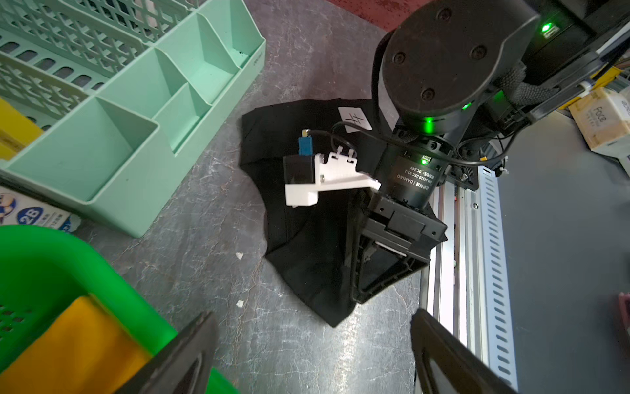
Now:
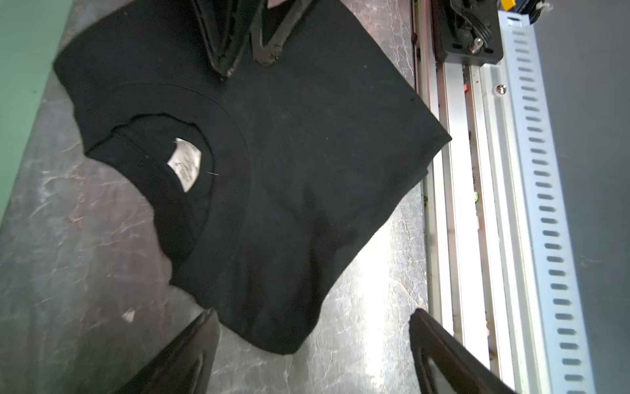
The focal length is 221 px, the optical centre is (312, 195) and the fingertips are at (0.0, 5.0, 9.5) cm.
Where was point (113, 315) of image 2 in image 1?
[231, 251]
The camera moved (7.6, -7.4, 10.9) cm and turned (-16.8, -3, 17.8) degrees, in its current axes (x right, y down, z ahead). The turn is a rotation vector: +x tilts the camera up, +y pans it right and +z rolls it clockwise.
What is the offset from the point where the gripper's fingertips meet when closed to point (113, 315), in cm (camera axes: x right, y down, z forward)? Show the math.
In image 1: (231, 251)
Lens distortion: small
With the camera's turn undone = (231, 251) rotated by (16.8, 3, -17.8) degrees = (257, 205)
Disparity in x = 257 - 113 = 144 px
Pixels from centre = 257 - 312 = -55 px
Depth = (focal length * move right - pixels from centre * move ahead) / disparity = (221 * 7.6 - (-55) * 10.9) / 144 = (1679.6 - (-599.5)) / 144 = 2279.1 / 144 = 15.8 cm
Right of the camera ≈ -14.3 cm
Down from the camera ≈ 8.1 cm
From the fingertips = (right, down, depth) - fingertips = (-14.3, 8.1, 15.8) - (0.0, 5.0, 9.5) = (-14.3, 3.1, 6.3) cm
Would the fingertips close on that exact spot? no
